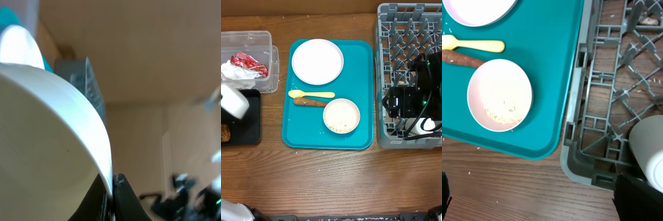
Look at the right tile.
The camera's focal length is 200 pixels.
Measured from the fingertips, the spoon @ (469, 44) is 14.0 inches away.
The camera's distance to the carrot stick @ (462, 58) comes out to 15.0 inches.
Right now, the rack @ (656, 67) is 11.6 inches from the gripper tips.
